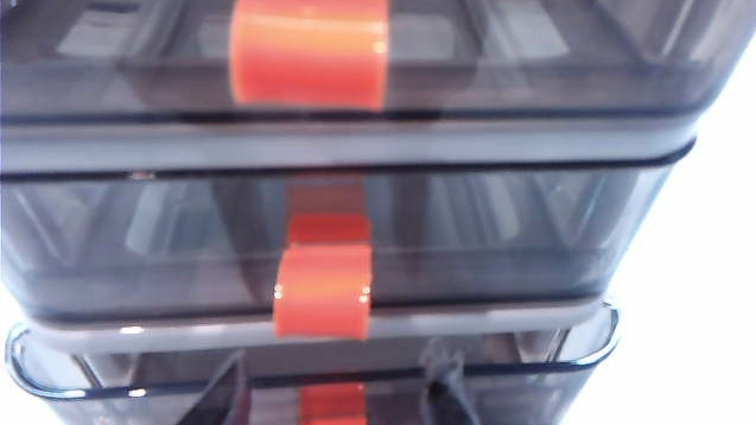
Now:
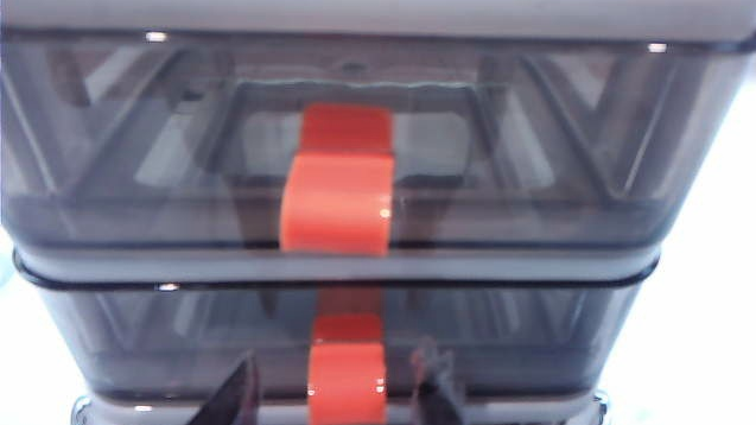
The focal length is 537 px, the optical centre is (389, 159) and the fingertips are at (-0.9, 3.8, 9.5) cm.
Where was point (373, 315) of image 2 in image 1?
[356, 215]
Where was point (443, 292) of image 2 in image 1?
[440, 180]
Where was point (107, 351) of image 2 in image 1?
[41, 269]
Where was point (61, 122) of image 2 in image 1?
out of view
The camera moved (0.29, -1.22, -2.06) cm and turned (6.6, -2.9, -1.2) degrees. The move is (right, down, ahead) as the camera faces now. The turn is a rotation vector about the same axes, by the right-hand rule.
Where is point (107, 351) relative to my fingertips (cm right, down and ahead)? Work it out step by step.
In image 1: (41, 269)
Lens distortion: small
With the camera's turn undone = (41, 269) rotated by (-6.6, 2.9, 1.2) degrees = (66, 324)
Parallax in x = 66 - 107 = -41 px
Pixels from centre = 66 - 389 = -323 px
Depth = (focal length * move right - pixels from centre * move ahead) / parallax = (537 * 0.29 - (-323) * (-2.06)) / (-41) = (155.73 - 665.38) / (-41) = -509.65 / (-41) = 12.4 cm
Right of the camera = (x - centre x) * depth / focal length = (107 - 389) * 12.4 / 537 = -6.5 cm
Down from the camera = (y - centre y) * depth / focal length = (351 - 159) * 12.4 / 537 = 4.4 cm
From the fingertips = (right, down, depth) - fingertips = (-6.5, 4.4, 12.4) - (-0.9, 3.8, 9.5) = (-5.6, 0.6, 2.9) cm
Is that point where the fingertips would close? no
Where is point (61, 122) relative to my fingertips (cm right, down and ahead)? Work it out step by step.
In image 1: out of view, so can't triangulate
Depth ≈ 9.5 cm
Right of the camera = (x - centre x) * depth / focal length = (61 - 389) * 9.5 / 537 = -5.8 cm
Down from the camera = (y - centre y) * depth / focal length = (122 - 159) * 9.5 / 537 = -0.7 cm
From the fingertips = (right, down, depth) - fingertips = (-5.8, -0.7, 9.5) - (-0.9, 3.8, 9.5) = (-4.9, -4.5, 0.0) cm
Is that point where the fingertips would close? no
